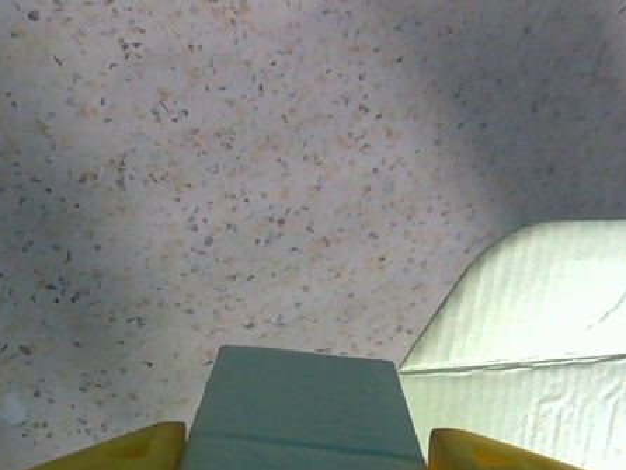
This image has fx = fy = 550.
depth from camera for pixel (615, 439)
15.0 cm
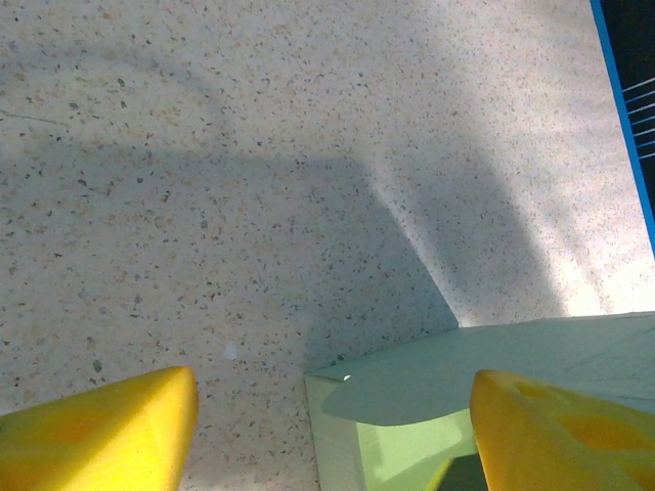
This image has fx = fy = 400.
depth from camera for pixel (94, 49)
20.0 cm
